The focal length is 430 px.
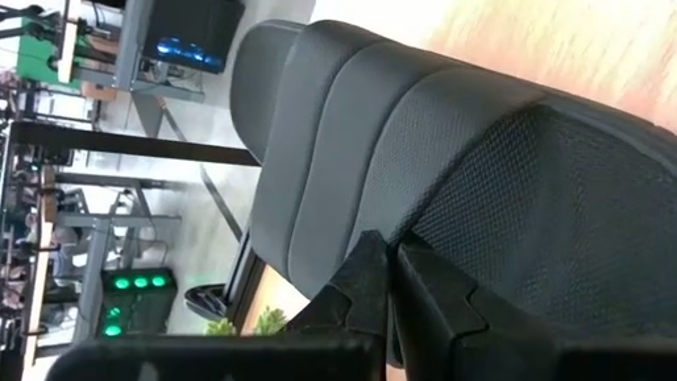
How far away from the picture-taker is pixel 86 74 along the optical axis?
8.734 ft

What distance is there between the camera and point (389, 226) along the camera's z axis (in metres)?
0.103

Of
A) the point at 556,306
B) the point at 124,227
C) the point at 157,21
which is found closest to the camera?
the point at 556,306

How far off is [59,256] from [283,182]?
3376mm

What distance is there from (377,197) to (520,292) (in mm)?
41

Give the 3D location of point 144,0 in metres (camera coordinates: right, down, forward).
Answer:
(-1.102, -1.076, 2.386)

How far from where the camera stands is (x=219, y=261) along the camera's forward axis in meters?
2.587

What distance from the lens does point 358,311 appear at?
66mm

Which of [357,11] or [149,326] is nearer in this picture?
[357,11]

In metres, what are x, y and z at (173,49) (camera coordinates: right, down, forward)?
(-0.992, -0.847, 2.539)

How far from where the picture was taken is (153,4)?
2376 millimetres

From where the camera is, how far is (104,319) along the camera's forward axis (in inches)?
116.64

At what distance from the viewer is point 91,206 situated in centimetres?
324.1

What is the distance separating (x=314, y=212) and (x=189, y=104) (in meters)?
3.211

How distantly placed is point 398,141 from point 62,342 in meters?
4.058

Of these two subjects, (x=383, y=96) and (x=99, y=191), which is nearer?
(x=383, y=96)

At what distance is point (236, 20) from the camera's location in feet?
8.471
